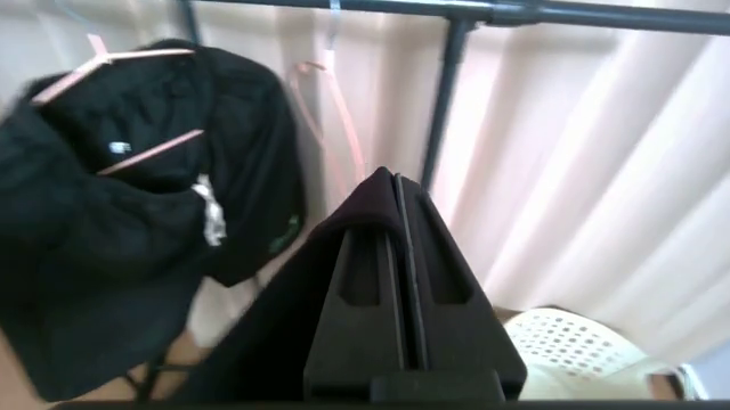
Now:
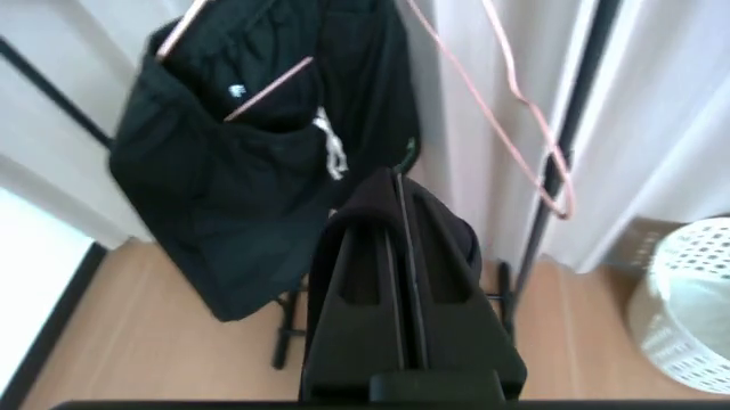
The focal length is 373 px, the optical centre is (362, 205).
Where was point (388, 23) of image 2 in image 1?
[279, 113]
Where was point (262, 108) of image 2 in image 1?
[143, 168]
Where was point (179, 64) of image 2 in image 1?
[59, 113]
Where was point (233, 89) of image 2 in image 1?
[115, 145]
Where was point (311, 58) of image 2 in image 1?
[202, 131]
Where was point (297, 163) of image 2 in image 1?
[172, 225]
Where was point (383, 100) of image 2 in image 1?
[269, 177]
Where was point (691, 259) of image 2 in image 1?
[528, 344]
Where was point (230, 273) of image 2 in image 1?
[71, 341]
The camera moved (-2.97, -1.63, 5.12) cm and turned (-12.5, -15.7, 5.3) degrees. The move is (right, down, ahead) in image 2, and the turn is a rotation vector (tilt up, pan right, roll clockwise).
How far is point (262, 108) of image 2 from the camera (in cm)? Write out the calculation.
Same point in image 1: (143, 168)
Lens distortion: small
Without the rotation = (143, 168) rotated by (12.5, 15.7, -5.3) degrees = (253, 106)
Disparity in x = 253 − 262 = -9 px, too small to triangulate
Estimated depth ≈ 51.4 cm
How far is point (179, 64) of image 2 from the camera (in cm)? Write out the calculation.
Same point in image 1: (59, 113)
Lens distortion: small
Without the rotation = (59, 113) rotated by (12.5, 15.7, -5.3) degrees = (178, 66)
Disparity in y = 66 − 64 = 2 px, too small to triangulate
Estimated depth ≈ 42.3 cm
